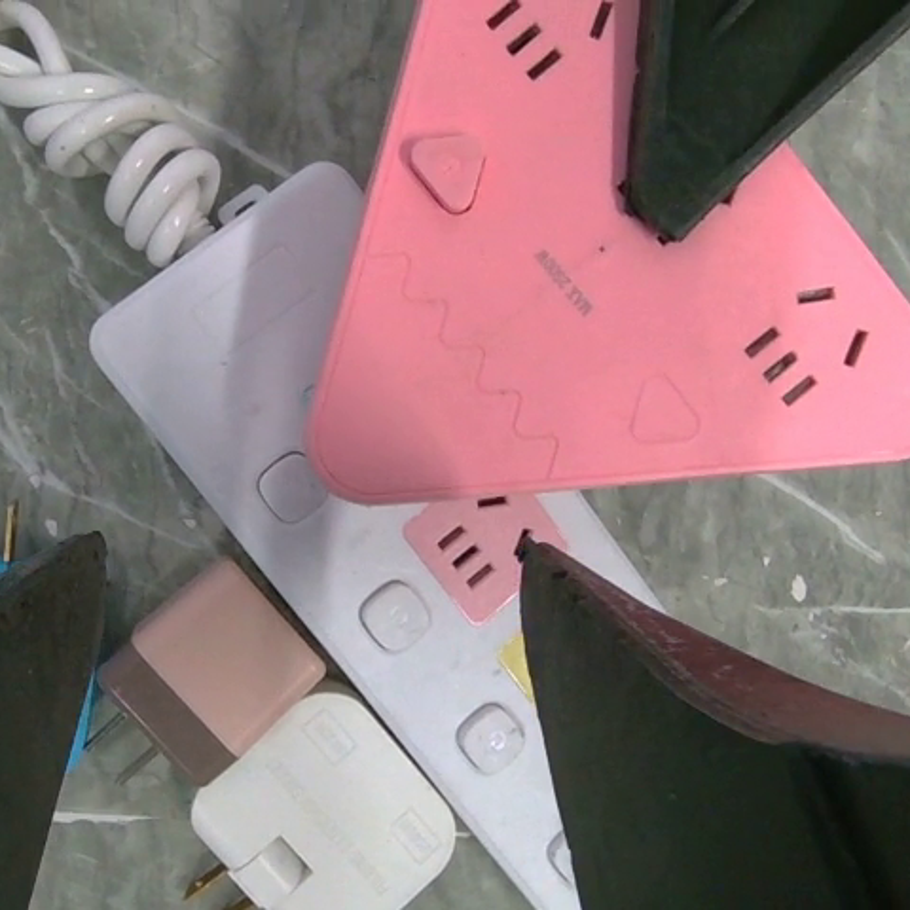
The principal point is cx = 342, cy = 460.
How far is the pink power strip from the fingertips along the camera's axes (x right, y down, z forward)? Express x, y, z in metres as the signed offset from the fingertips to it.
(0.051, -0.039, 0.016)
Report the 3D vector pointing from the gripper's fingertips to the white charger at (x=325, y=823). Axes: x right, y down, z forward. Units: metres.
(0.001, 0.080, 0.070)
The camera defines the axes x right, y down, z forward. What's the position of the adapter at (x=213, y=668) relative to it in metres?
(-0.032, 0.052, 0.204)
